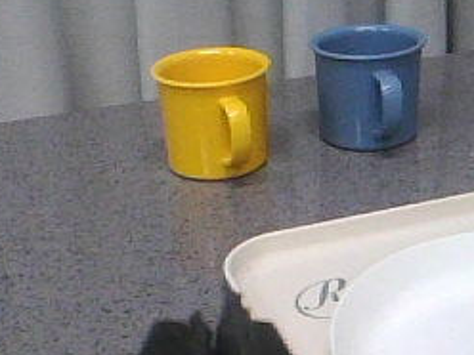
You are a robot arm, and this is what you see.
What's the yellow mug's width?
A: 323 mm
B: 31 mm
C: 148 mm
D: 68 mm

D

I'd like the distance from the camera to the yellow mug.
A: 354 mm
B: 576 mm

B

